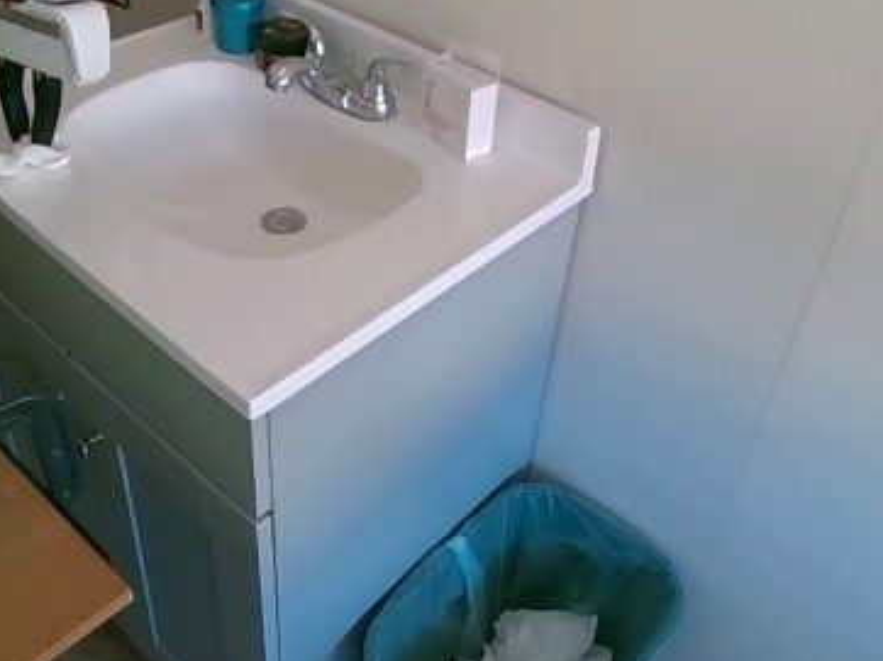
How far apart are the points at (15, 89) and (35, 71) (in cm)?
5.7
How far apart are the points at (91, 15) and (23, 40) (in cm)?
8.4
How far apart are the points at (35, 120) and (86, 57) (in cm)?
11.4
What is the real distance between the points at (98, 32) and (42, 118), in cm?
11.9
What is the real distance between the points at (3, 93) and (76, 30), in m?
0.154
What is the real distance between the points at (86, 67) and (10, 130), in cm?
15.5
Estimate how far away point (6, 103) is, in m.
0.987
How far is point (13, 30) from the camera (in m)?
0.932
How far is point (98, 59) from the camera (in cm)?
91.1
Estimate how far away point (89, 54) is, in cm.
90.0
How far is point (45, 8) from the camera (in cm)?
88.2
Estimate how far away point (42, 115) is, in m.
0.961
